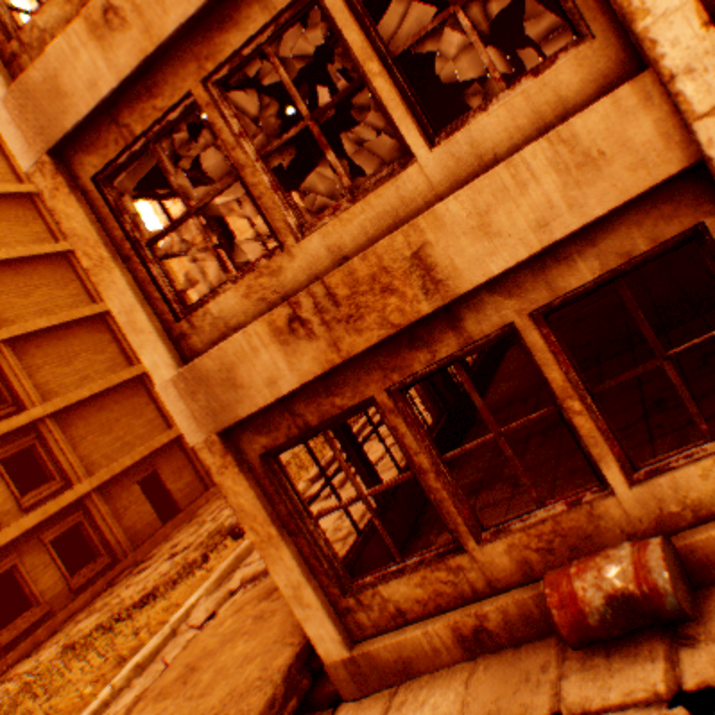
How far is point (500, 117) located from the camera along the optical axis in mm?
3892

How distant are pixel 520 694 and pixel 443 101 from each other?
10.6 m

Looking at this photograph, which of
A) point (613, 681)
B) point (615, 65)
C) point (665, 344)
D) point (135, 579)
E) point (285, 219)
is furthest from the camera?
point (135, 579)

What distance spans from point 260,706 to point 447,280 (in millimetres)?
4281

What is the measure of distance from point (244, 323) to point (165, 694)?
4.64 meters

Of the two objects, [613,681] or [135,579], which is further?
[135,579]

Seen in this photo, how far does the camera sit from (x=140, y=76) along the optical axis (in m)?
4.92

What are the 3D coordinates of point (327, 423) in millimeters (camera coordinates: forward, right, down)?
(5322, -242, 563)

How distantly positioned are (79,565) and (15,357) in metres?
8.06

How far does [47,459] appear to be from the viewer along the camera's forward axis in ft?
71.8

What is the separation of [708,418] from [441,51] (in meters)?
6.79

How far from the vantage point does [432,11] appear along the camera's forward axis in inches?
281

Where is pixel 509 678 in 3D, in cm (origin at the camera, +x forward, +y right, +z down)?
(466, 121, 245)

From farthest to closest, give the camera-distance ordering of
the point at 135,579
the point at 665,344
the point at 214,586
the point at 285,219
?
1. the point at 135,579
2. the point at 214,586
3. the point at 665,344
4. the point at 285,219

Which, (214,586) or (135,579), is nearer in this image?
(214,586)

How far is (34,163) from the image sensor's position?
5510 mm

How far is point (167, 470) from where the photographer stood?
25.6m

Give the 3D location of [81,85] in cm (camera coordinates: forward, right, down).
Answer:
(506, -238, -240)

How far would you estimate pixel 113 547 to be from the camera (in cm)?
2239

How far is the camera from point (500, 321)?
4354 mm

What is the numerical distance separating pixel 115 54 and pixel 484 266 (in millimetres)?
3599

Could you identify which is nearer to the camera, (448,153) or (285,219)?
(448,153)

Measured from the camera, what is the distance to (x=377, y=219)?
4.50m
